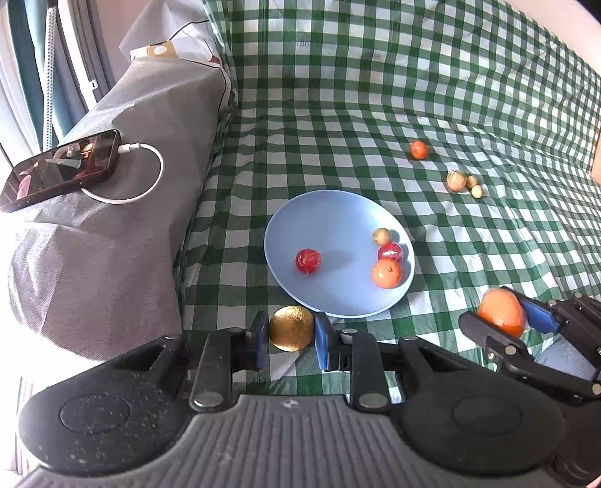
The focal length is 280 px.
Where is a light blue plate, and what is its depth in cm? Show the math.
Pixel: (334, 222)
Edge pixels: (265, 230), (413, 277)
Apparent size = √((413 - 265)² + (277 - 230)²) = 155 px
Real size ≈ 19.2 cm
Depth = focal length × real size / apparent size = 280 × 19.2 / 155 = 34.7 cm
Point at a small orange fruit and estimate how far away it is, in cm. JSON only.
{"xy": [387, 273], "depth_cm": 31.7}
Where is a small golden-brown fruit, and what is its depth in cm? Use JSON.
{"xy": [382, 236], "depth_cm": 35.6}
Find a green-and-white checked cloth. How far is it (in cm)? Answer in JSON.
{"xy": [339, 83], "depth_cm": 55.9}
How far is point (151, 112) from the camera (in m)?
0.282
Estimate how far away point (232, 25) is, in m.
0.453
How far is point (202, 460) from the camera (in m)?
0.039
